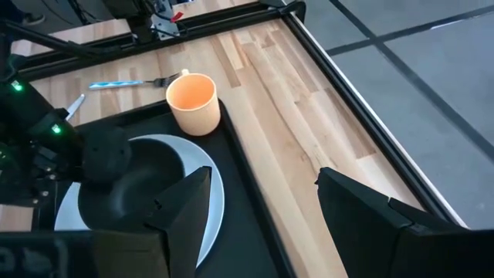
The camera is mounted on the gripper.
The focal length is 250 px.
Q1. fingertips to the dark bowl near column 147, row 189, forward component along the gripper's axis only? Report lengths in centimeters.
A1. 27.0

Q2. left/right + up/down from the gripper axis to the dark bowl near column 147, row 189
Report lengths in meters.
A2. 0.178 left / 0.176 down

